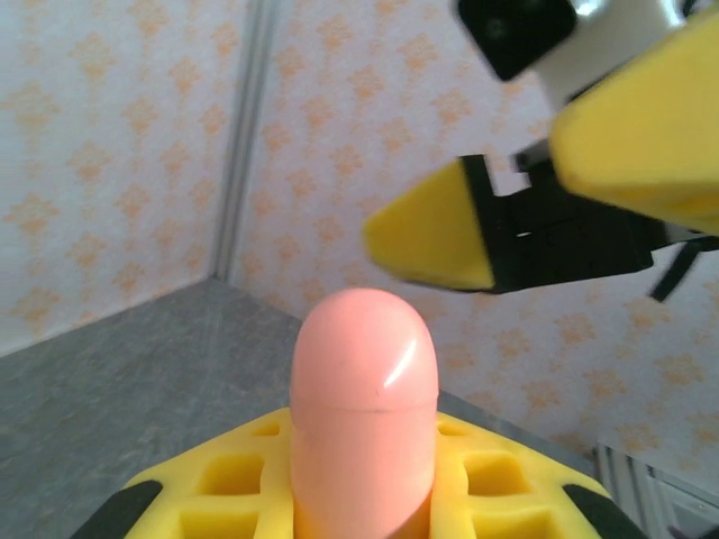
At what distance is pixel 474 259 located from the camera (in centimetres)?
18.1

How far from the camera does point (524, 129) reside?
613 mm

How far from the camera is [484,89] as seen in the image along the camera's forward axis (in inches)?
24.44

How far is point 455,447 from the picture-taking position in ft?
0.237

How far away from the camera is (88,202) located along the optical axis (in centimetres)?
58.1

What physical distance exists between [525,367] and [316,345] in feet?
2.295

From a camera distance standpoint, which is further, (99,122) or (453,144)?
(453,144)

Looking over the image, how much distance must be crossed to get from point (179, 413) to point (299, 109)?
50.7cm

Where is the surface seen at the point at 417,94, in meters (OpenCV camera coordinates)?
(0.095, -0.263, 0.658)

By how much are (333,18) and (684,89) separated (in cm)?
70.9

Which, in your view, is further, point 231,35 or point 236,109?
point 236,109

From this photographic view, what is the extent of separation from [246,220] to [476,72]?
0.476m

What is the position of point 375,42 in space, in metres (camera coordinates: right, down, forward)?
(0.033, -0.345, 0.664)

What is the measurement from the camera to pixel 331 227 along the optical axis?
771 mm

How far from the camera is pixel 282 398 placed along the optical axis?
0.584m

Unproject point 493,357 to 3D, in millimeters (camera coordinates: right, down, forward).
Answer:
(224, 140, 707)

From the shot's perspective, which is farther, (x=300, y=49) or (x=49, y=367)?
(x=300, y=49)

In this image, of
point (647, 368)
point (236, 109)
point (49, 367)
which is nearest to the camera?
point (49, 367)

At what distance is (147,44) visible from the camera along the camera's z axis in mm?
570

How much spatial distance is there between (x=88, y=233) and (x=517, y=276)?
59.8 centimetres

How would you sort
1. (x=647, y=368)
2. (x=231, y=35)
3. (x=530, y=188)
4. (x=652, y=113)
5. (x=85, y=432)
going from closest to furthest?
(x=652, y=113) < (x=530, y=188) < (x=85, y=432) < (x=647, y=368) < (x=231, y=35)

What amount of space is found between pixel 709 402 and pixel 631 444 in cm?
11.9

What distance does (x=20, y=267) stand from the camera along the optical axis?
0.531 metres
